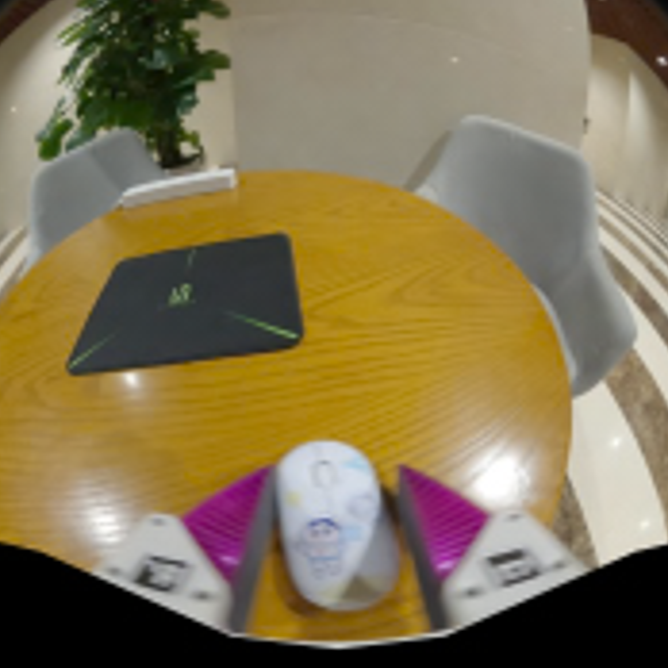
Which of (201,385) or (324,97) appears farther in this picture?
(324,97)

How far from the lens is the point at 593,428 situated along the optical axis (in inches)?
42.54

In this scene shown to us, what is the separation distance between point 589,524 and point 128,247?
5.048 feet

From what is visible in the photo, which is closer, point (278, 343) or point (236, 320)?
point (278, 343)

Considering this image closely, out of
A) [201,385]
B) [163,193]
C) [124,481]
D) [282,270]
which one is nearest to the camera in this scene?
[124,481]

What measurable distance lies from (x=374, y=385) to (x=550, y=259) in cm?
95.8

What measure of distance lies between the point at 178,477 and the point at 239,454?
0.048m

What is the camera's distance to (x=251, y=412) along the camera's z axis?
239 millimetres

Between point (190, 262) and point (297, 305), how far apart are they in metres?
0.164

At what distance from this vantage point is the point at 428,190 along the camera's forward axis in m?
0.938

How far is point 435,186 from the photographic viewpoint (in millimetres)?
935

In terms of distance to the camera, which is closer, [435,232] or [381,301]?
[381,301]

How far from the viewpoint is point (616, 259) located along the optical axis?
2.369 metres

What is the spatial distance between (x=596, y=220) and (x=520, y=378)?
93.4 centimetres

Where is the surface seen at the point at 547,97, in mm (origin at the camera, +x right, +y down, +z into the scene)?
(843, -956, 857)

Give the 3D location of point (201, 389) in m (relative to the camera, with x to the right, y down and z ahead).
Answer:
(-0.106, 0.044, 0.252)

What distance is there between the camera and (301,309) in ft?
1.025

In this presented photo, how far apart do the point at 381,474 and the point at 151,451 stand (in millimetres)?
167

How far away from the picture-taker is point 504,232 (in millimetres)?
958

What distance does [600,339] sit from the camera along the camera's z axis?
0.599 m

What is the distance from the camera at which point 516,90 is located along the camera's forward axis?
33.44 inches

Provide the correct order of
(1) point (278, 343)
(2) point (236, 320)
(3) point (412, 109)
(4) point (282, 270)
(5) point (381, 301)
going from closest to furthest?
(1) point (278, 343) < (2) point (236, 320) < (5) point (381, 301) < (4) point (282, 270) < (3) point (412, 109)

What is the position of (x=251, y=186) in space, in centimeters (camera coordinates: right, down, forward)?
(-15.1, -27.1, 56.0)
